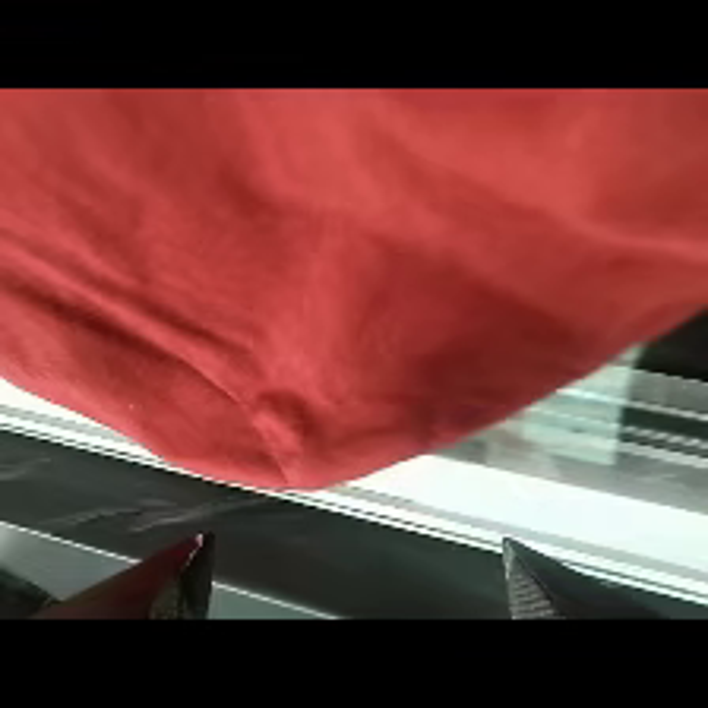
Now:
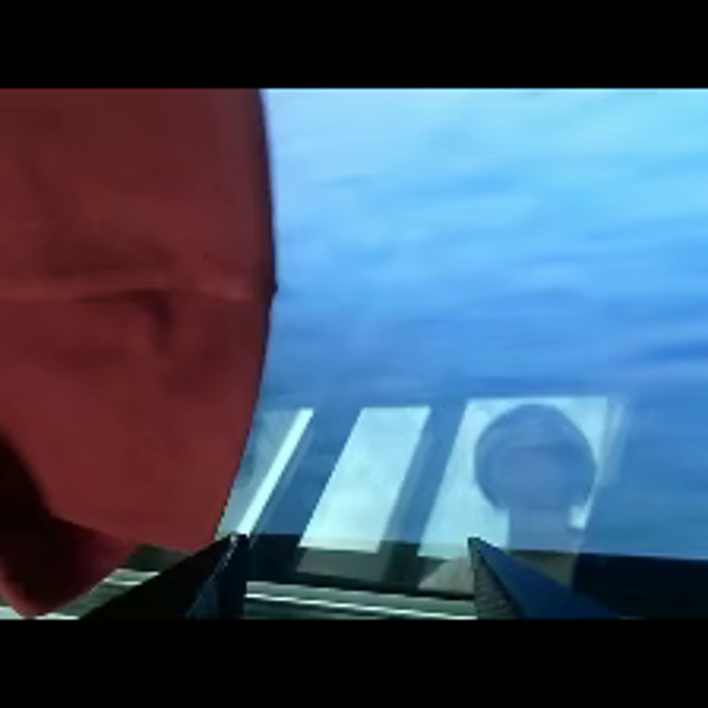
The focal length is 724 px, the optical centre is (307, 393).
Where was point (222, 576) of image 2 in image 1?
on the gripper
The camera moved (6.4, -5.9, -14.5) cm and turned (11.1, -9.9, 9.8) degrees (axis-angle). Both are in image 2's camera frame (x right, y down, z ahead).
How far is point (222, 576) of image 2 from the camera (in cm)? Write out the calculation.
Same point in image 1: it moves with the camera, so can't triangulate
Depth ≈ 17.0 cm
